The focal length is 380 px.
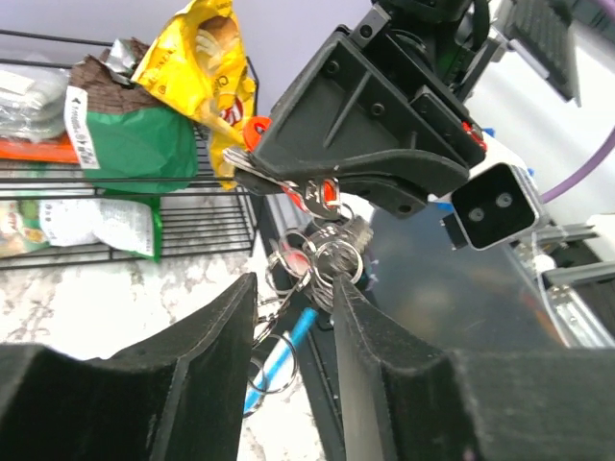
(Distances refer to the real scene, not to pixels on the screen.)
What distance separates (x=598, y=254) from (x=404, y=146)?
959 millimetres

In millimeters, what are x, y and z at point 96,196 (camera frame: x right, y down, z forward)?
(-263, -48, 460)

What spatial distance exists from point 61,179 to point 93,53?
0.621ft

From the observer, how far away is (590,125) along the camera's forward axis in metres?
2.03

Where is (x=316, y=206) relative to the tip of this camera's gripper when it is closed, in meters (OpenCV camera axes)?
(0.009, -0.031, 0.005)

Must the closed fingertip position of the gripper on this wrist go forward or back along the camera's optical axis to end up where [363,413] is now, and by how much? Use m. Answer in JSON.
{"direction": "back", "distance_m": 0.082}

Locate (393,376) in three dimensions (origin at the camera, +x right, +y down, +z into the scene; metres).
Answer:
(0.010, 0.017, 0.046)

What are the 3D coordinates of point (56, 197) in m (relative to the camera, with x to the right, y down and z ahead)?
(-0.304, -0.045, 0.445)

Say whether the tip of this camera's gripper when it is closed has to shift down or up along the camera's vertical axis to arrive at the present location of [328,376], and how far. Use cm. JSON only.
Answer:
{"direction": "down", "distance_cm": 18.4}

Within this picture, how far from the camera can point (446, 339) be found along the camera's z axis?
0.63 meters

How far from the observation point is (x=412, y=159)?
179 mm

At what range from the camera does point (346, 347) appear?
97 millimetres

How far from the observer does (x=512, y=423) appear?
0.099 feet

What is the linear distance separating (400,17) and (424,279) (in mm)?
538

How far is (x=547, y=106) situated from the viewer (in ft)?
7.26

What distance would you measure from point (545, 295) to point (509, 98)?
6.933 feet

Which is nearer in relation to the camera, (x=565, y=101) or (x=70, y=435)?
(x=70, y=435)

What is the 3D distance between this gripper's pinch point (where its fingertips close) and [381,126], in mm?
94

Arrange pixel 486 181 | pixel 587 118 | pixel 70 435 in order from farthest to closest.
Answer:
pixel 587 118 > pixel 486 181 > pixel 70 435

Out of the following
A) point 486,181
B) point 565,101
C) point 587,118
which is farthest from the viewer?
point 587,118

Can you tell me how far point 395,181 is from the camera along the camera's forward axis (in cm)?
19.8

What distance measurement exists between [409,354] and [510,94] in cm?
281.4

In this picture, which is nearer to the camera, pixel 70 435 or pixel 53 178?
pixel 70 435

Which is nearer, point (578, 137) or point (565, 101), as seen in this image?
point (565, 101)

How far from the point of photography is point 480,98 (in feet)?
8.59

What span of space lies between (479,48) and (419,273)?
0.48m

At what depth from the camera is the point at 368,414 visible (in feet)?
0.21
